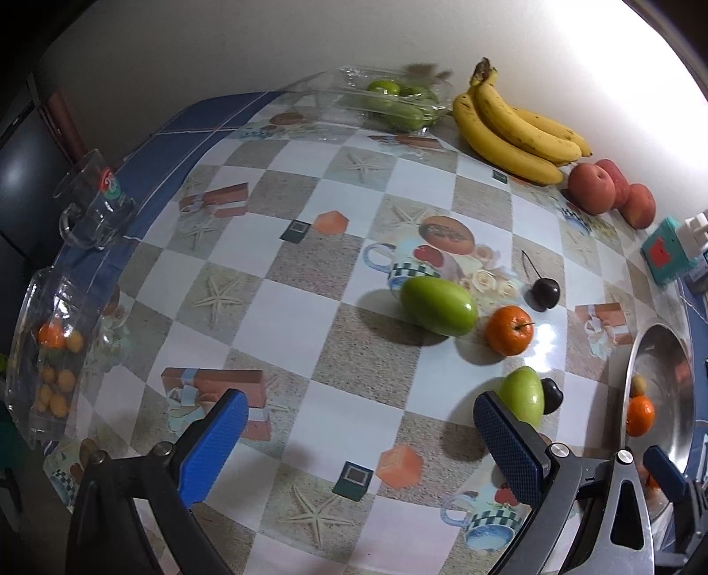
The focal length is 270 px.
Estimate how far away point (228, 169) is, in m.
0.265
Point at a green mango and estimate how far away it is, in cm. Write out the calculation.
Location: (441, 306)
Endpoints: (428, 329), (447, 281)
Apparent span = √((447 - 428)² + (329 - 281)²) = 52 px
True span ≈ 3.5 cm
Distance from the camera = focal length × true span / apparent span = 270 × 3.5 / 52 = 18.2 cm
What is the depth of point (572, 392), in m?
0.172
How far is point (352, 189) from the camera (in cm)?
24.9
